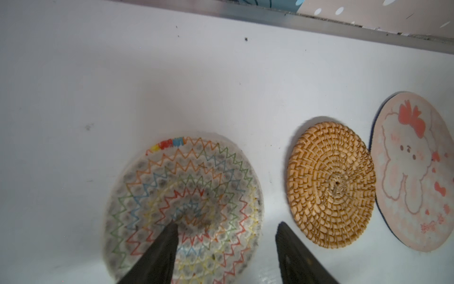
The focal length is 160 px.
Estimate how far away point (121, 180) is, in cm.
10.0
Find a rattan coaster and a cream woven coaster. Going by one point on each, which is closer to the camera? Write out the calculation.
Rattan coaster: at (331, 184), depth ≈ 14.8 cm
Cream woven coaster: at (187, 187), depth ≈ 10.8 cm
Comparison: 10.8 < 14.8
Closer to the camera: cream woven coaster
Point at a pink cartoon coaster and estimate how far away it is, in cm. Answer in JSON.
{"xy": [415, 172], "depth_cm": 19.2}
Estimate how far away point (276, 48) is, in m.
0.150
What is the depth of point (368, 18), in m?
0.213
